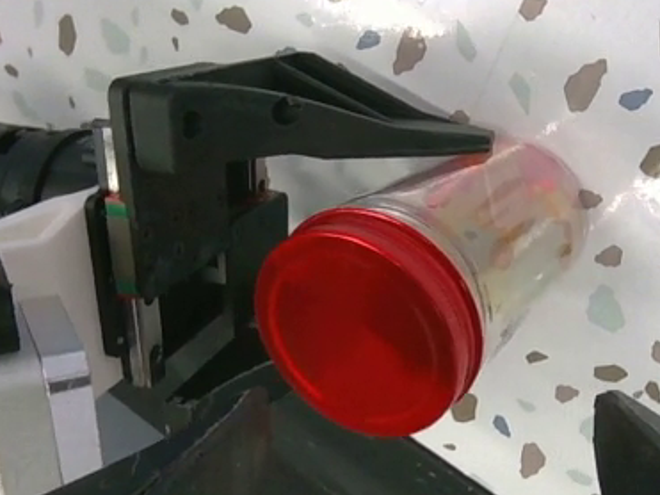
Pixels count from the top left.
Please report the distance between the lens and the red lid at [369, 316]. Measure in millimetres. 176 millimeters
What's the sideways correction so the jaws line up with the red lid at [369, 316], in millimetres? 15 millimeters left
